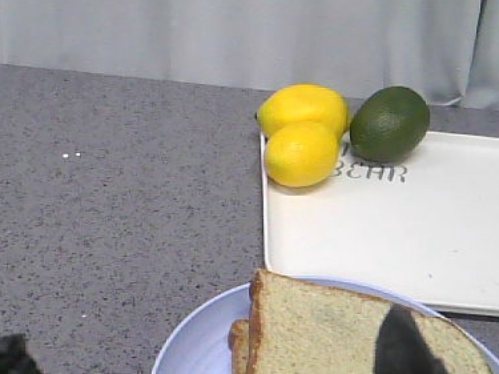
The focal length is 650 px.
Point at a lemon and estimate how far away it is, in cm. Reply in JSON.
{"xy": [302, 153], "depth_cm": 56.1}
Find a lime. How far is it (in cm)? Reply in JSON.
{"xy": [390, 123], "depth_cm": 60.5}
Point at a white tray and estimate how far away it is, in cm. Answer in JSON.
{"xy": [482, 224], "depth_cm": 57.4}
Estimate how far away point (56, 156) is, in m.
0.60
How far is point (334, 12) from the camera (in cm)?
70.6
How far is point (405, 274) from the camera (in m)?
0.51
